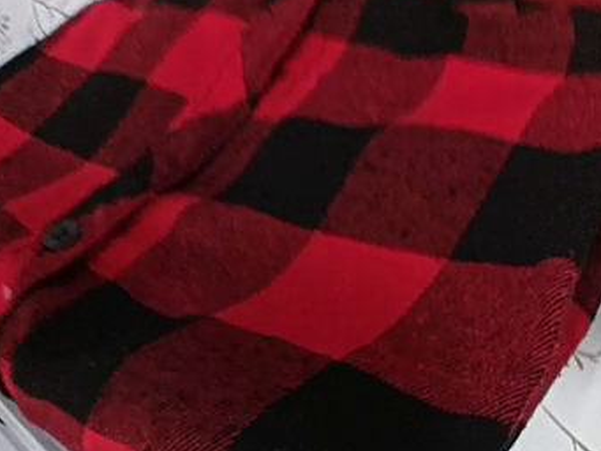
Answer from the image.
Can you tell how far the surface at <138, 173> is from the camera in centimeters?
22.0 cm

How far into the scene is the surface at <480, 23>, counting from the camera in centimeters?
19.3 cm

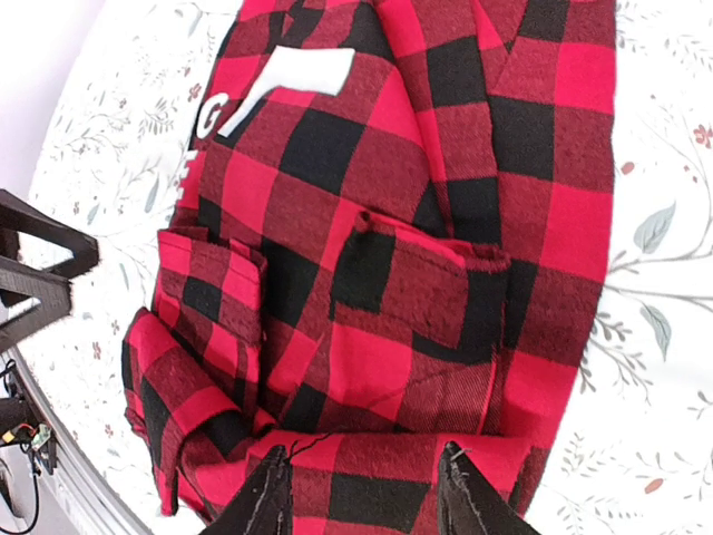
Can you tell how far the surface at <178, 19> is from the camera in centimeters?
30.1 cm

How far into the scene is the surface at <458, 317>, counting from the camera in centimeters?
14.4 cm

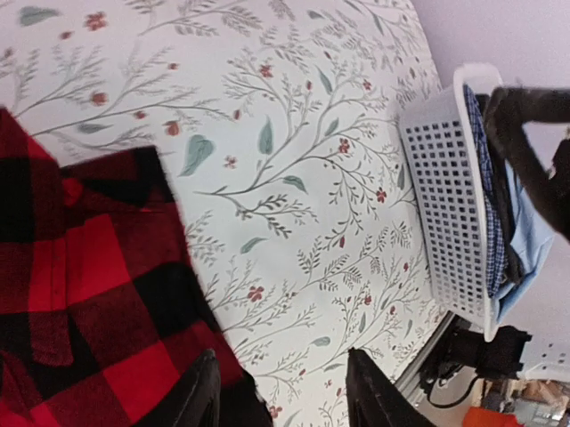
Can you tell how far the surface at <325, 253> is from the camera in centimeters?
27.3 cm

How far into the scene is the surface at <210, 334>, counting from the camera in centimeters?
20.2 cm

